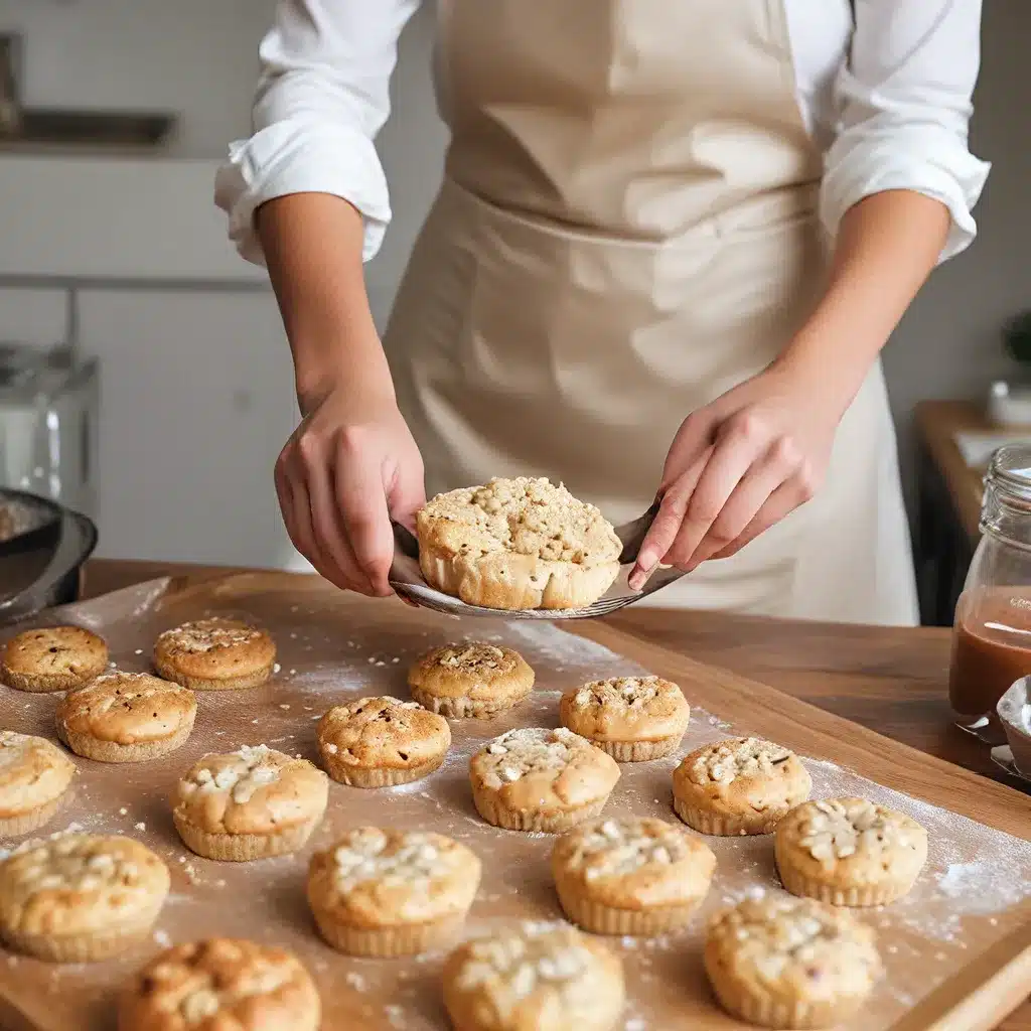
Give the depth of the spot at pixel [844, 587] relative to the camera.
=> about 176.3 cm
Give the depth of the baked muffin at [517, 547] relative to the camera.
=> about 136.7 cm
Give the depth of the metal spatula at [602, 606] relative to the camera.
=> about 133.2 cm
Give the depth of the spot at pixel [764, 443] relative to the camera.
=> about 136.5 cm
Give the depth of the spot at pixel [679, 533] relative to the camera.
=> about 135.7 cm
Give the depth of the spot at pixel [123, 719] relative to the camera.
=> about 134.9 cm
